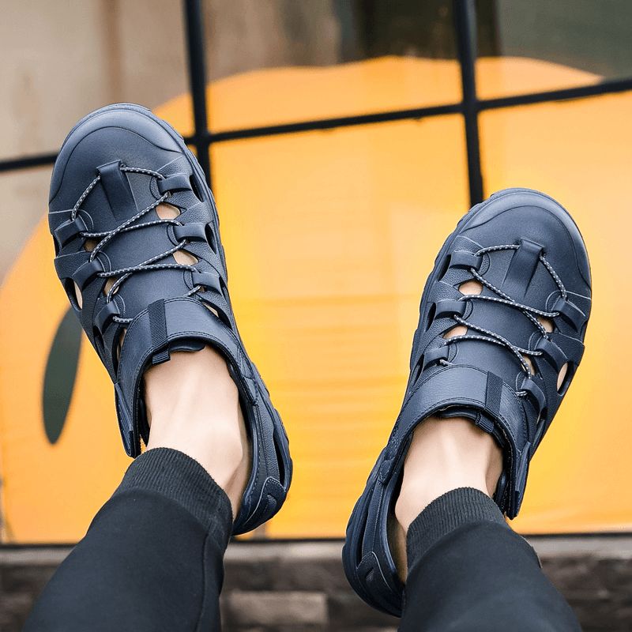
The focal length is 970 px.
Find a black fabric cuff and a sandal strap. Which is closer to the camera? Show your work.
Black fabric cuff: at (181, 487), depth: about 55.6 cm
Sandal strap: at (157, 352), depth: about 65.0 cm
Comparison: 55.6 < 65.0
Closer to the camera: black fabric cuff
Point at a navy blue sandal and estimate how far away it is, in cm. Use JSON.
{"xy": [153, 280], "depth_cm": 70.4}
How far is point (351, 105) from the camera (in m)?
0.835
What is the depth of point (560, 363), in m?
0.719
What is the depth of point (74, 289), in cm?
75.1
